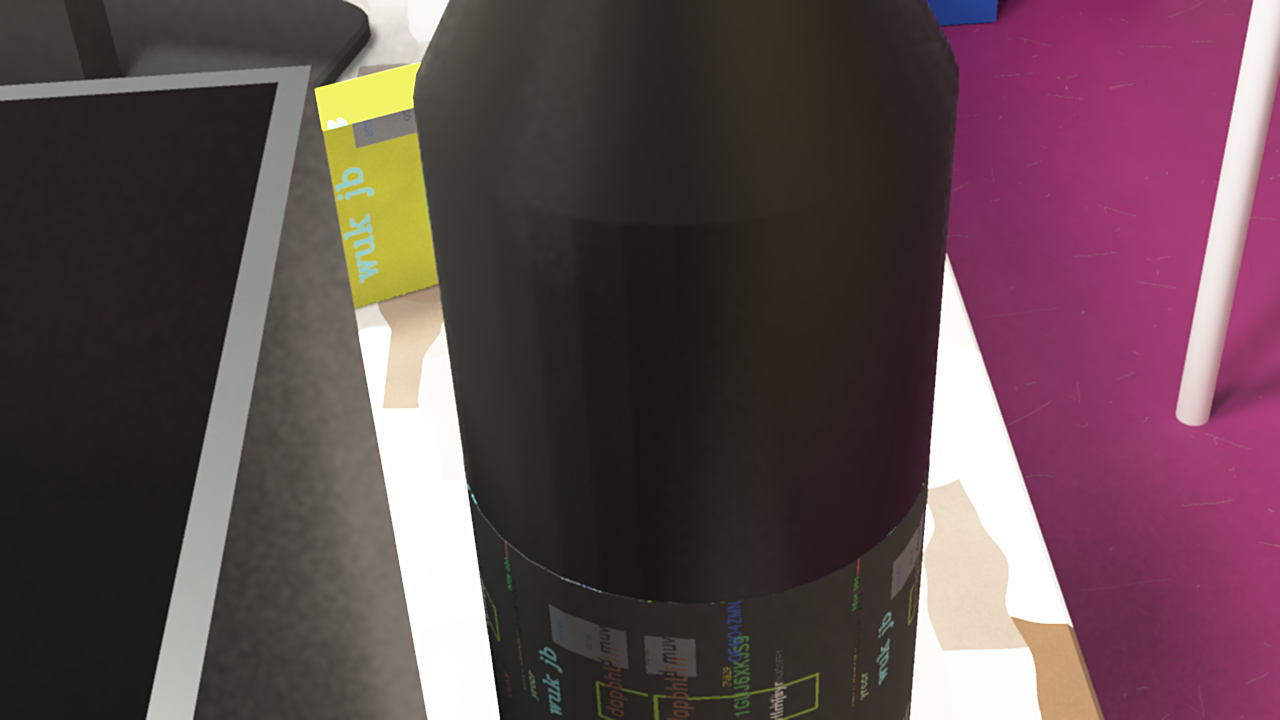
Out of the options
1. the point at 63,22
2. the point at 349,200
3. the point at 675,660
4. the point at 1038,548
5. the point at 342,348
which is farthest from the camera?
the point at 63,22

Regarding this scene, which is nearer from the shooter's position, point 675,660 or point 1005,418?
point 675,660

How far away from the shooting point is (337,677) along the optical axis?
0.984 ft

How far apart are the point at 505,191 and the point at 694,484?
5.8cm

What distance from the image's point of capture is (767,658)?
12.26 inches

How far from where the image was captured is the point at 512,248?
0.266 m

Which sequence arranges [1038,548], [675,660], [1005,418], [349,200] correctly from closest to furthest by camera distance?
1. [675,660]
2. [1038,548]
3. [349,200]
4. [1005,418]

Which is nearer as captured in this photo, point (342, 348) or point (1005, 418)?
point (342, 348)

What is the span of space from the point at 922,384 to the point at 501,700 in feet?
0.377

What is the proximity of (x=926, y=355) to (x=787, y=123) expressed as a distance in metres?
0.063

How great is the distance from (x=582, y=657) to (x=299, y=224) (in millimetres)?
92

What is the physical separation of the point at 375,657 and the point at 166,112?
112 millimetres

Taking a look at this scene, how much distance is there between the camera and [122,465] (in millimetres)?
366

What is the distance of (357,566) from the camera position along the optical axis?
13.04 inches

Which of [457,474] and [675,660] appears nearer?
[675,660]

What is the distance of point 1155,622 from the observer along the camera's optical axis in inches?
53.86

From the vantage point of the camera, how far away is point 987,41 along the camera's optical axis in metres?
2.095

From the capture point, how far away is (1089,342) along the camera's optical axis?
1.642m

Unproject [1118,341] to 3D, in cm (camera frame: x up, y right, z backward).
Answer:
(1.7, 44.3, -164.1)

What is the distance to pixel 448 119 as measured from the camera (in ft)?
0.883

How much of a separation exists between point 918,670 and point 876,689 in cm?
15.9

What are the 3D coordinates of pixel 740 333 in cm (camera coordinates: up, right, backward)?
(0.4, 1.5, -26.6)

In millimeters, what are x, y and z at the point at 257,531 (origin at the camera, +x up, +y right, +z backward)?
(-23, -52, -242)
